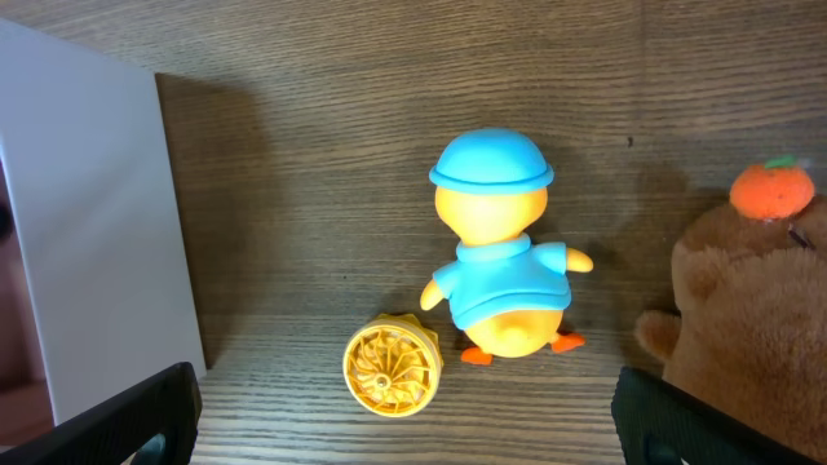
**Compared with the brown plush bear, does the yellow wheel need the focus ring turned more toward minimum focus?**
No.

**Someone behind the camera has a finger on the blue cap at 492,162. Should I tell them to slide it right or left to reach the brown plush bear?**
Right.

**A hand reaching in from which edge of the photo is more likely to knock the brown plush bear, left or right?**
Right.

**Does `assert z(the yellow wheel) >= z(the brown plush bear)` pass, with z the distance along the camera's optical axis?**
Yes.

